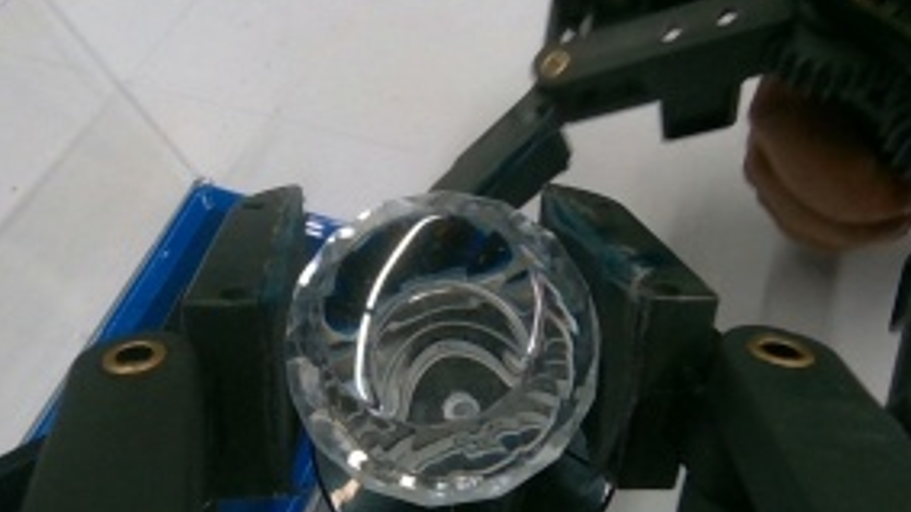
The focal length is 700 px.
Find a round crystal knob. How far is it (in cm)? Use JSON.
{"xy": [439, 320], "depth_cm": 9.2}
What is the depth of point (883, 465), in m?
0.061
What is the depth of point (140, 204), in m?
0.266
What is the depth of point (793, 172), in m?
0.168
